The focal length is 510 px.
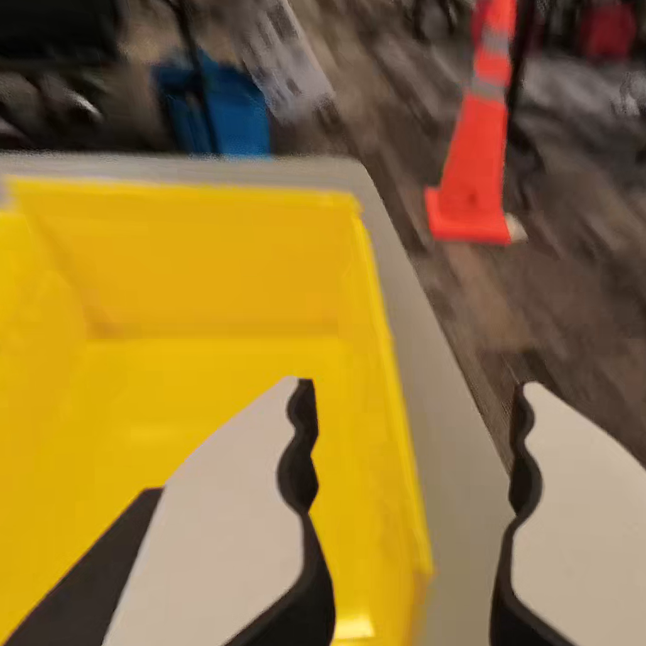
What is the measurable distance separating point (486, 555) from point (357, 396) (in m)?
0.129

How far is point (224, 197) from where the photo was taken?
0.370m

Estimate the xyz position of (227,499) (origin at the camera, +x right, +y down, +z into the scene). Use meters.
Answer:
(-0.016, 0.031, 0.087)

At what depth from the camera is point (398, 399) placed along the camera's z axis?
22.5 centimetres

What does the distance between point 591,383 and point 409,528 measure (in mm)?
1350

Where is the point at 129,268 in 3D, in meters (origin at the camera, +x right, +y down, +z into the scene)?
(-0.125, -0.031, 0.392)

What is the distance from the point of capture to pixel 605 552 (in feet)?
0.215

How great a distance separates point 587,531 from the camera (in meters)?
0.070

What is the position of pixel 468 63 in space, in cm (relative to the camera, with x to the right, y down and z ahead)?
(104.3, -170.6, 372.4)

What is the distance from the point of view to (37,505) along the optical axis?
30.0 centimetres

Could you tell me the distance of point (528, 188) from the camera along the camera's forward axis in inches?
89.41

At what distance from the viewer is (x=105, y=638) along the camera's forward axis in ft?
0.211

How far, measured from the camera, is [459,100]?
10.231 feet

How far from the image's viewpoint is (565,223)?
6.679ft
